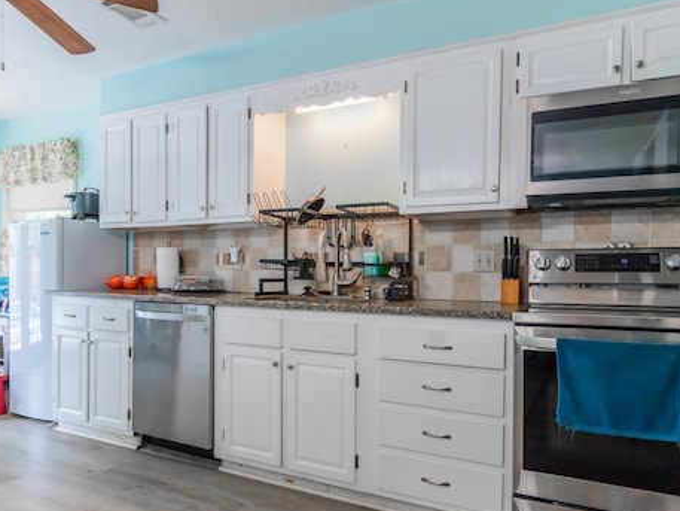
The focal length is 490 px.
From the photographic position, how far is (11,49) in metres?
3.51

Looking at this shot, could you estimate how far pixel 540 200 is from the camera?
2.16m

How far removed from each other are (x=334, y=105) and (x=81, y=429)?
273cm

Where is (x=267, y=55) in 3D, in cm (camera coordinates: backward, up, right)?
(-317, 123, -44)

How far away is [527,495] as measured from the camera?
1.87 metres

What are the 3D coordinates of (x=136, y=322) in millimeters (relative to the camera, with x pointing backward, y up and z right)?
(-3102, -414, -1239)

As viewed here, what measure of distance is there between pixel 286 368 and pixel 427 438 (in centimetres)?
79

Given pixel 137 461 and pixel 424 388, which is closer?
pixel 424 388

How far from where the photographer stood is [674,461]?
1.64 metres

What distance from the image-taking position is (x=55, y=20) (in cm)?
233

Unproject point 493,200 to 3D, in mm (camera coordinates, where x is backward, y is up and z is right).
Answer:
(-2330, 261, 734)

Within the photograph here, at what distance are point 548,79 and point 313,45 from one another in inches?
55.8

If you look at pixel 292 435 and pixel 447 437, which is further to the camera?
pixel 292 435

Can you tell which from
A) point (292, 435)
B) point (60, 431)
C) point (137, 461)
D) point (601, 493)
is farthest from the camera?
point (60, 431)

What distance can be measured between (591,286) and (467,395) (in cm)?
73

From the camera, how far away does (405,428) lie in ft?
7.15

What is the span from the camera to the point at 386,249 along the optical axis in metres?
2.90

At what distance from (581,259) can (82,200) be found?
143 inches

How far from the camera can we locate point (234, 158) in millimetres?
3168

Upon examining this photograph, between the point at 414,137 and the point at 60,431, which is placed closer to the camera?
the point at 414,137

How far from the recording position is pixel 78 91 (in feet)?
14.4

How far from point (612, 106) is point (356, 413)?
1740 mm

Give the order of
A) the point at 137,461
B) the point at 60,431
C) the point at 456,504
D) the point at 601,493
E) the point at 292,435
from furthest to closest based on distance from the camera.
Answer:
the point at 60,431 > the point at 137,461 > the point at 292,435 > the point at 456,504 > the point at 601,493
